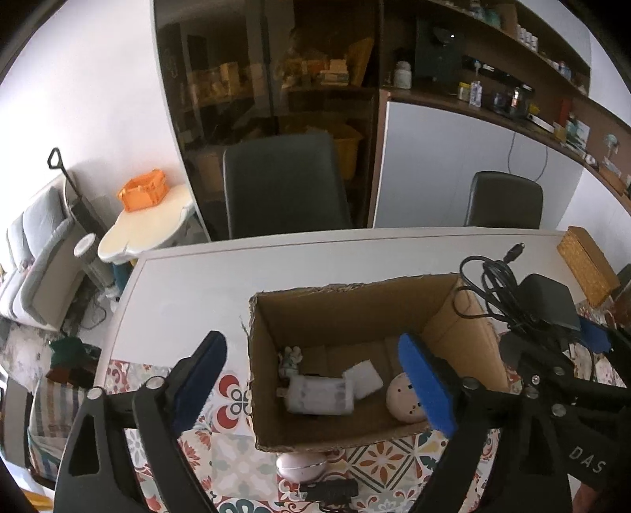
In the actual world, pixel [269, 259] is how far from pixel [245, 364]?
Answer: That's roughly 21.7 centimeters.
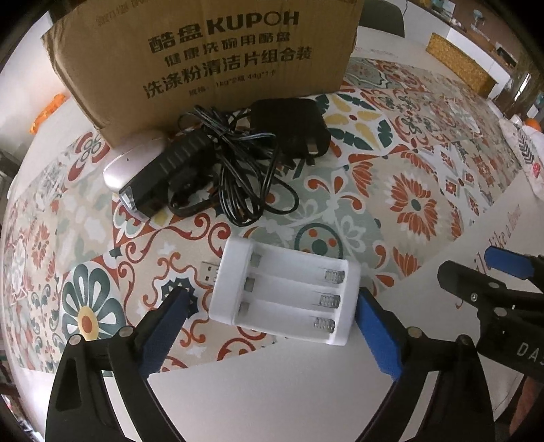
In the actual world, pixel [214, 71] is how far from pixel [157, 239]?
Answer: That's roughly 12.9 centimeters.
